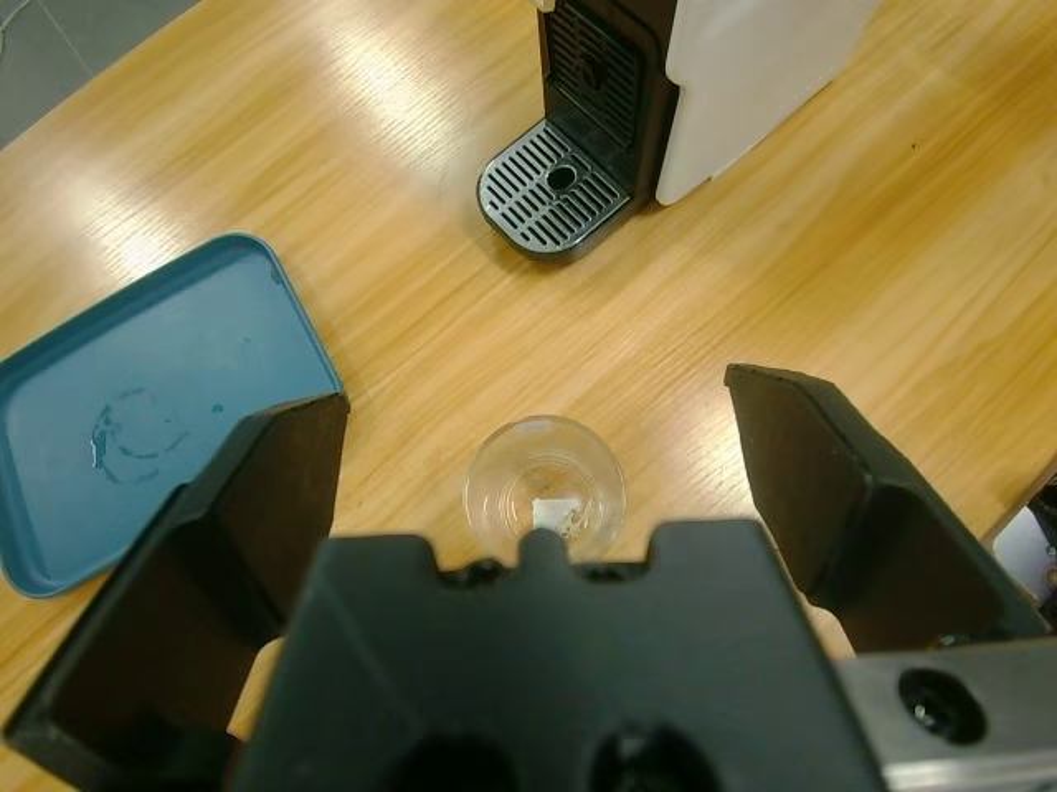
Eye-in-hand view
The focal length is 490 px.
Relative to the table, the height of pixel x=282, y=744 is 25.2 centimetres.
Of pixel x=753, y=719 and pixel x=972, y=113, pixel x=753, y=719 is higher.
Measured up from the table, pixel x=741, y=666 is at 24.7 centimetres.
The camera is 29.5 centimetres above the table.
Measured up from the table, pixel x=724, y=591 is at 24.1 centimetres.
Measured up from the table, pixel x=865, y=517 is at 21.6 centimetres.
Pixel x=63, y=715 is 24.2 centimetres above the table.
